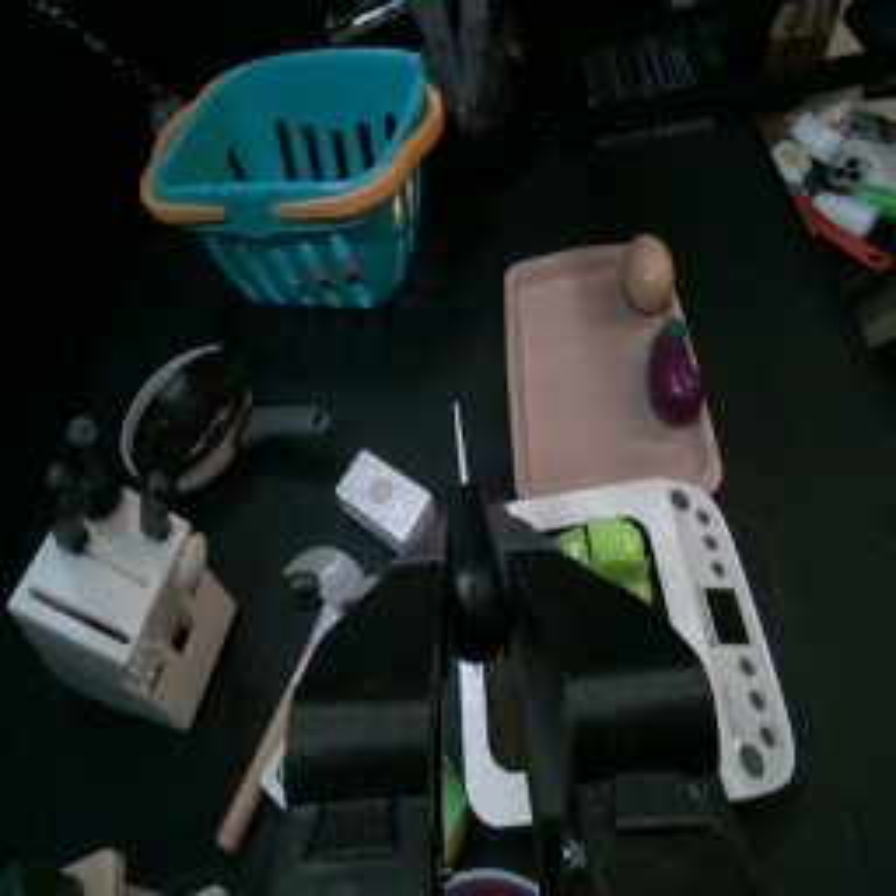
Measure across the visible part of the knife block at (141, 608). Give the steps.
Actual span ~ 11.8 cm
Endpoints: (38, 557), (219, 647)
Span in pixels = sqrt((219 - 38)**2 + (647 - 557)**2) = 202 px
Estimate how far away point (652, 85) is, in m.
0.67
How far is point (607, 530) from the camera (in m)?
0.34
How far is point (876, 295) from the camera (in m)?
0.71
